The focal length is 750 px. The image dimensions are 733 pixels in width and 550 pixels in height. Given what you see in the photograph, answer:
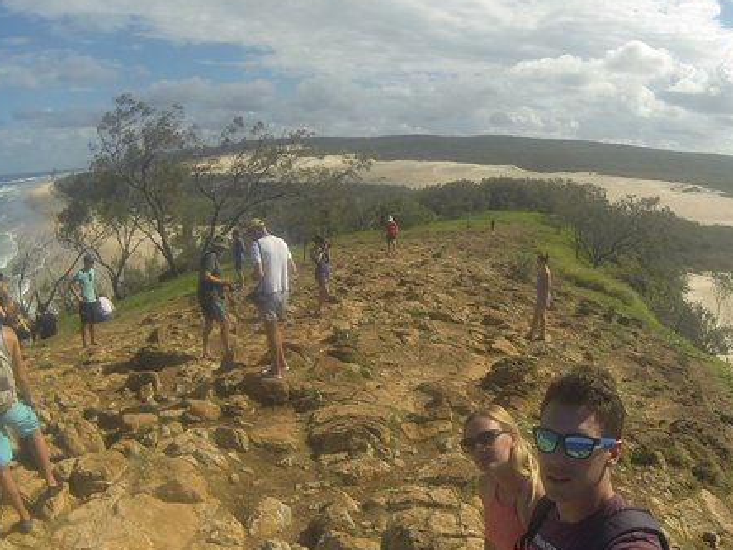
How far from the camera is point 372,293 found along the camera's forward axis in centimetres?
1728

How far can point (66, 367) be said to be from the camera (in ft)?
37.0

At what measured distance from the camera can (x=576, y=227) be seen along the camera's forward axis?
39668mm

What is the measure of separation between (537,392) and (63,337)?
10.7 meters

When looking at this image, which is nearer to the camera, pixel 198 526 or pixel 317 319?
pixel 198 526

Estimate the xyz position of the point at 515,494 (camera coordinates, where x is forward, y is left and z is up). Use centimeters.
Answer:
(375, -78, -115)

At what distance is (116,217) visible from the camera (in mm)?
34466

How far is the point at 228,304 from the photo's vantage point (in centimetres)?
1196

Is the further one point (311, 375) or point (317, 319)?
point (317, 319)

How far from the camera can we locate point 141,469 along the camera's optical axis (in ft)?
24.1

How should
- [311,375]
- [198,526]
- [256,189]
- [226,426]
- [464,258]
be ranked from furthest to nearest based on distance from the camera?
[256,189]
[464,258]
[311,375]
[226,426]
[198,526]

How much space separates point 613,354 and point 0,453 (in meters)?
13.7

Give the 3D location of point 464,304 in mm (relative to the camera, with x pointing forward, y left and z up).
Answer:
(17090, -2291, -697)

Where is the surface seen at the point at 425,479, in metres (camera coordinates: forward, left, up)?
(7.76, -0.63, -2.18)

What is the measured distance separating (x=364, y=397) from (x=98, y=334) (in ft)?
27.2

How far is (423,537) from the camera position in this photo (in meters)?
6.17

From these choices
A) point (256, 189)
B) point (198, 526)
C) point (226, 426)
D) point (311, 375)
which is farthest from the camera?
point (256, 189)

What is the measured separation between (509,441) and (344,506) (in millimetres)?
3697

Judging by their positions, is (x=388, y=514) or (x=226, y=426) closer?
(x=388, y=514)

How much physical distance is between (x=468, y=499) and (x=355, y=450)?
5.21 ft

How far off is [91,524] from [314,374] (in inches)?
173

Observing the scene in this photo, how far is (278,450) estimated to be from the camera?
8.28m

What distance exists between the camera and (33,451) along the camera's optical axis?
6926mm
